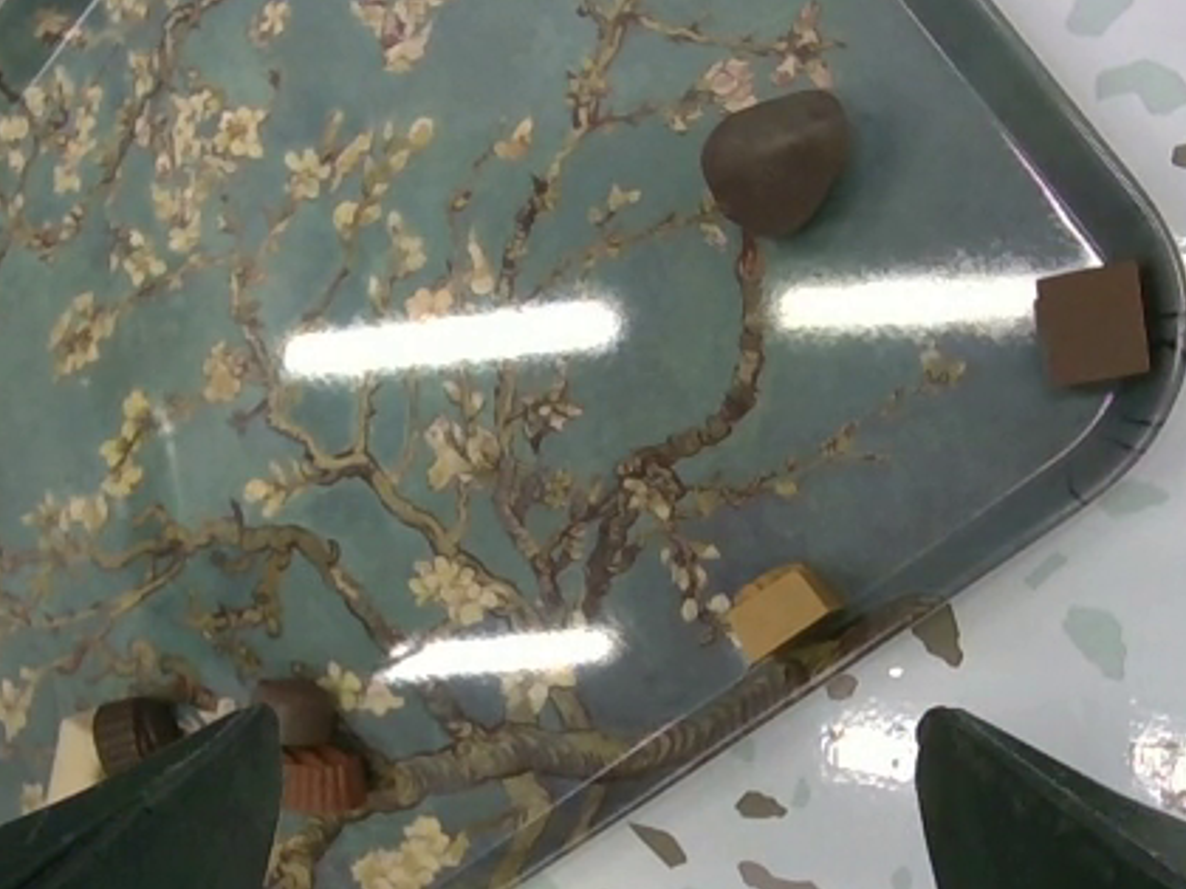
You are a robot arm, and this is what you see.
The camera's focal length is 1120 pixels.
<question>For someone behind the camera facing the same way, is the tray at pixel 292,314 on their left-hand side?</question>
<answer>yes</answer>
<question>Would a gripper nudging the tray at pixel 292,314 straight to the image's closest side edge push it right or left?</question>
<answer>left</answer>
